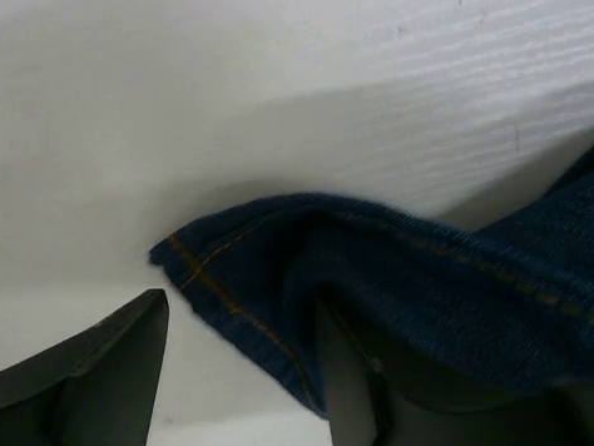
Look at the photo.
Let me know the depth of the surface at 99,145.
The surface at 99,145 sits 0.139 m from the camera.
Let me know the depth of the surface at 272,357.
The surface at 272,357 sits 0.155 m from the camera.
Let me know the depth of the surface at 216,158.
The surface at 216,158 sits 0.143 m from the camera.
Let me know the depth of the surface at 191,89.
The surface at 191,89 sits 0.135 m from the camera.
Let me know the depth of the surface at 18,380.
The surface at 18,380 sits 0.074 m from the camera.
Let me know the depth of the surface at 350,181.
The surface at 350,181 sits 0.149 m from the camera.
